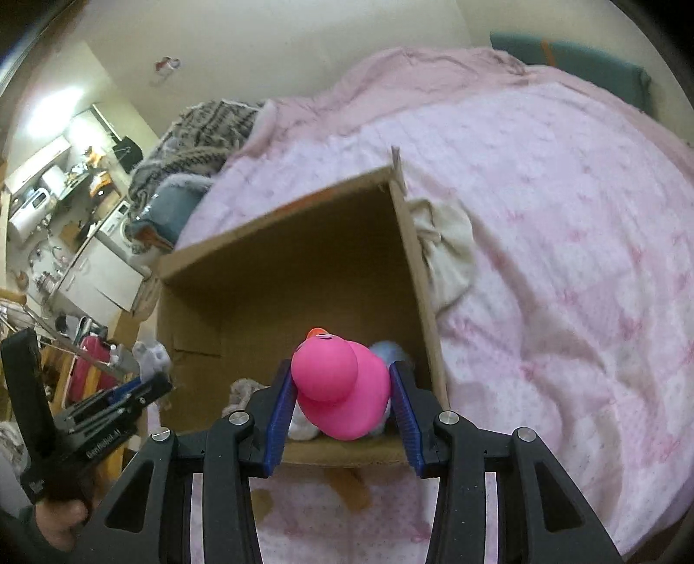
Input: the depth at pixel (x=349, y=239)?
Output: Pixel (x=349, y=239) sits about 9.4 inches away.
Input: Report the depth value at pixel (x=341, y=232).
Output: Maybe 9.0 inches.
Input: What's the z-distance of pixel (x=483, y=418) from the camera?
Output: 7.2 inches or so.
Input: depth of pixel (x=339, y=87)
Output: Roughly 40.6 inches from the viewpoint.
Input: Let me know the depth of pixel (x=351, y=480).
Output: 7.7 inches from the camera.
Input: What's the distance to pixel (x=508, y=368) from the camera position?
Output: The camera is 8.2 inches from pixel (x=508, y=368).
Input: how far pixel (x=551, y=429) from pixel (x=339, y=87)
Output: Around 58.5 inches, point to point.
